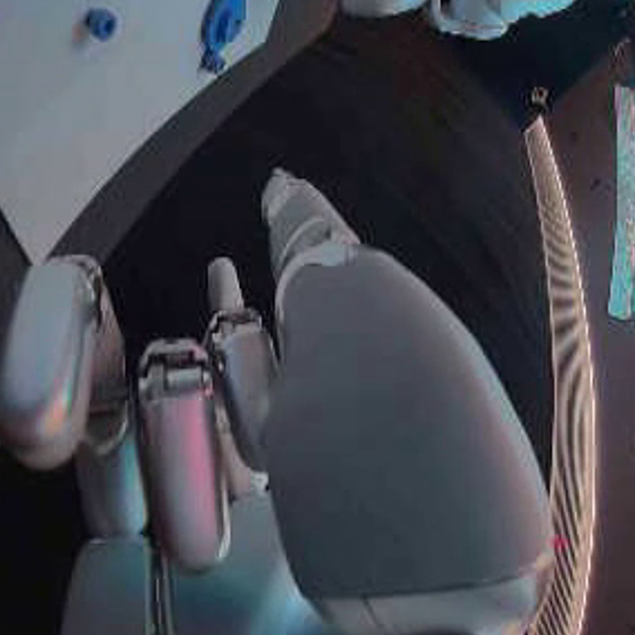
Which of pixel <179, 128> or pixel <92, 195> is the shorter distance from the camera? pixel <92, 195>
How much farther from the camera is pixel <54, 168> than pixel <79, 57> in cm? 3.1
Work out how far pixel <150, 10> is from the camera's viewpoint. Use cm. 15.1
Find the distance between pixel <235, 3> and pixel <150, 10>. Use cm. 11.0
